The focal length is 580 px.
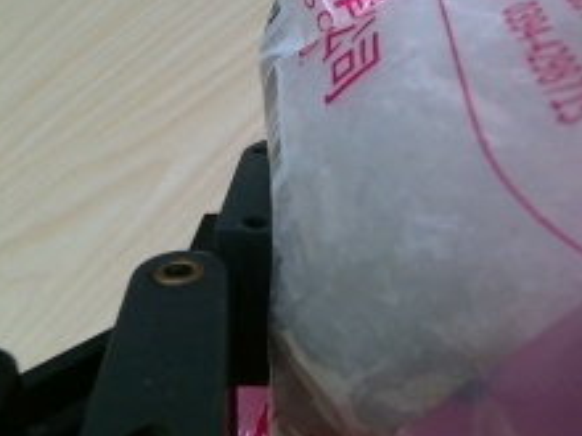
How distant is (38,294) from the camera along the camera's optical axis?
0.197 metres

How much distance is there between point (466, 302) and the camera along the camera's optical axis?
0.197 ft

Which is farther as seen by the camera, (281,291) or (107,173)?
(107,173)

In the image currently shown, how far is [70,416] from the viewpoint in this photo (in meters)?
0.070

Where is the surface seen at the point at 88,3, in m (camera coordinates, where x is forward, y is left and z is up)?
(0.282, 0.098, 0.104)

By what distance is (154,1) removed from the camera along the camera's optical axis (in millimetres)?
272

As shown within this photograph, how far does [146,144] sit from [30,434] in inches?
6.56

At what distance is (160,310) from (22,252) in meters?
0.157

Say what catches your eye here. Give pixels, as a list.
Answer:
- bag (519, 133)

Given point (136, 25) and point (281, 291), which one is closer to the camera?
point (281, 291)

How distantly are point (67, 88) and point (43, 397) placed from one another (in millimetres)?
206

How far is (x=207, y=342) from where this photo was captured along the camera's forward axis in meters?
0.065

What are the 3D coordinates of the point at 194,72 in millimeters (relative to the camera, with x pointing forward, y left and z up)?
(239, 40, 60)

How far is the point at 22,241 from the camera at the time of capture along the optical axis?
21.0 cm

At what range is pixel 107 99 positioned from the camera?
241 mm

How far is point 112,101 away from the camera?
0.240 metres

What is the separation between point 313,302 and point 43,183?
0.177 m

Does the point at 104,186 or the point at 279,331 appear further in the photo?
the point at 104,186
